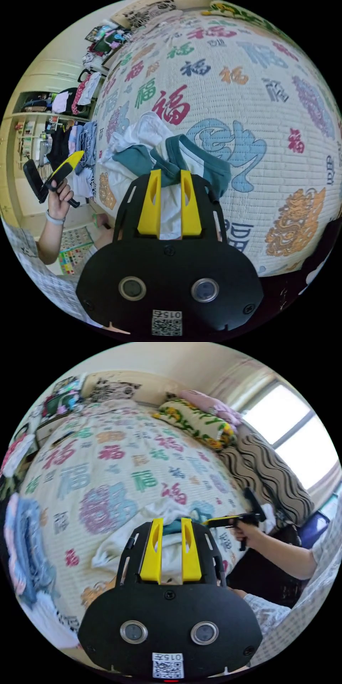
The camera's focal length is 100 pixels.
Which sits closer to the camera, the white t-shirt at (142, 135) or the point at (205, 162), in this frame? the point at (205, 162)
Q: distance between the white t-shirt at (142, 135) and the point at (245, 125), in mm? 242mm
Compared with the point at (238, 202), is the point at (116, 108) farther from the camera? Answer yes or no. yes
